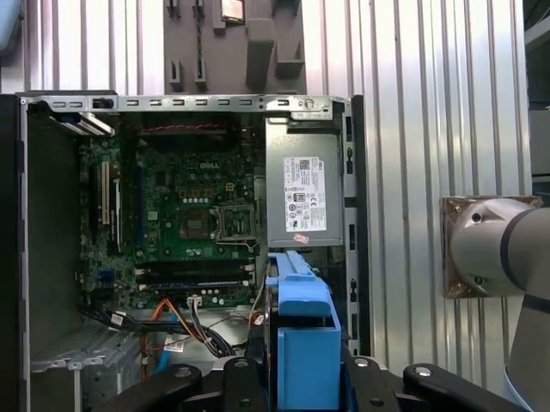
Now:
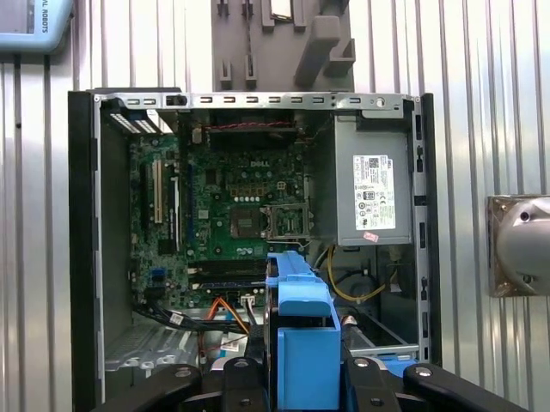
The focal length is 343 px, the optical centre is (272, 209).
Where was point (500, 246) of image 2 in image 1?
[453, 247]
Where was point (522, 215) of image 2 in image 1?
[474, 217]
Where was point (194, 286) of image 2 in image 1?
[141, 287]
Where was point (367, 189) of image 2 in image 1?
[297, 191]
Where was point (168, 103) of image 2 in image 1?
[95, 106]
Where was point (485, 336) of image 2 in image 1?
[438, 337]
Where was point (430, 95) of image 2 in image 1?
[360, 97]
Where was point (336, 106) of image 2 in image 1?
[264, 108]
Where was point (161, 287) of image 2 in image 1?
[109, 288]
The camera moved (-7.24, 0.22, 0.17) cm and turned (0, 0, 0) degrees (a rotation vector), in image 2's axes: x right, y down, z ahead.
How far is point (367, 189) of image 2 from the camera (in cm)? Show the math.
In image 1: (297, 191)
Lens distortion: small
Without the rotation = (297, 191) rotated by (0, 0, 0) degrees = (297, 191)
Parallax in x = 297 - 367 = -70 px
Pixels from centre = 297 - 272 = 25 px
Depth = (focal length * move right - pixels from centre * move ahead) / parallax = (343 * (-7.24) - 25 * 0.17) / (-70) = (-2483.32 - 4.25) / (-70) = -2487.57 / (-70) = 35.5 cm
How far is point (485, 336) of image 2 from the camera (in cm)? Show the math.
In image 1: (438, 337)
Lens distortion: small
Without the rotation = (438, 337) rotated by (0, 0, 0) degrees = (438, 337)
Parallax in x = 438 - 485 = -47 px
Pixels from centre = 438 - 272 = 166 px
Depth = (focal length * move right - pixels from centre * move ahead) / parallax = (343 * (-7.24) - 166 * 0.17) / (-47) = (-2483.32 - 28.22) / (-47) = -2511.54 / (-47) = 53.4 cm
